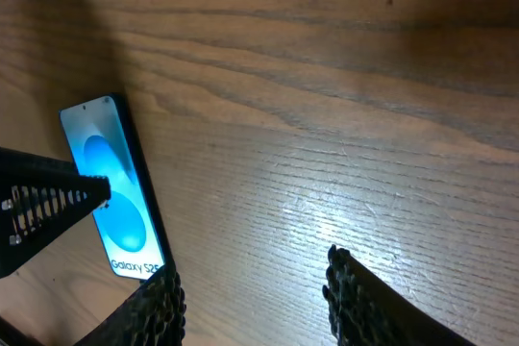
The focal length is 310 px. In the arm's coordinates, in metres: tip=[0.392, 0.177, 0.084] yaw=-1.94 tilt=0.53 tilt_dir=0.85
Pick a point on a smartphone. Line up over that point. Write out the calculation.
Smartphone: pixel (96, 121)
Spot straight below the gripper: (326, 196)
Gap right in the picture ≈ -0.178 m
Gap up in the picture ≈ 0.034 m
Picture right, in the arm's axes = (cos(yaw), sin(yaw)) = (cos(-1.94), sin(-1.94)) = (-0.361, -0.933)
Picture up, in the arm's axes = (-sin(yaw), cos(yaw)) = (0.933, -0.361)
Move = gap right × picture right + gap up × picture up = -0.178 × (-0.361, -0.933) + 0.034 × (0.933, -0.361) = (0.096, 0.154) m
New position = tip + move = (0.392, 0.177) + (0.096, 0.154) = (0.488, 0.331) m
Length of the move = √(0.096² + 0.154²) = 0.181 m
Lined up to begin with (within 0.02 m)? 0.181 ≥ 0.02, so no
